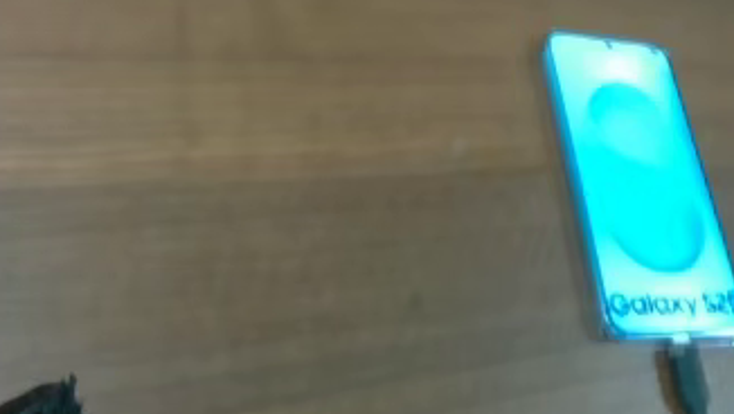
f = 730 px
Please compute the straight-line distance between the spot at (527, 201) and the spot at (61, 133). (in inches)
7.0 inches
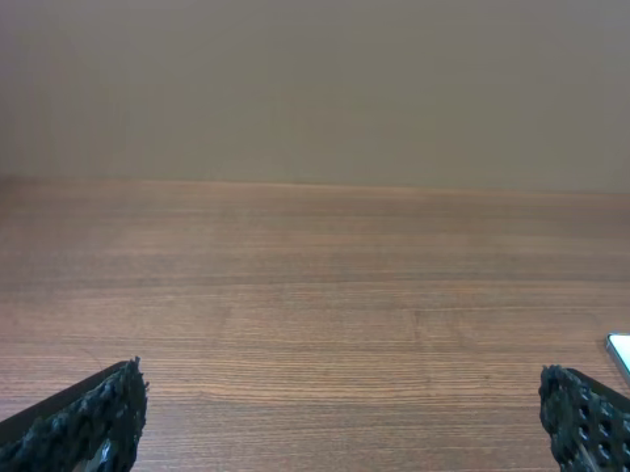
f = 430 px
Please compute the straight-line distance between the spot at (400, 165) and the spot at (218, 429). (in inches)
17.5 inches
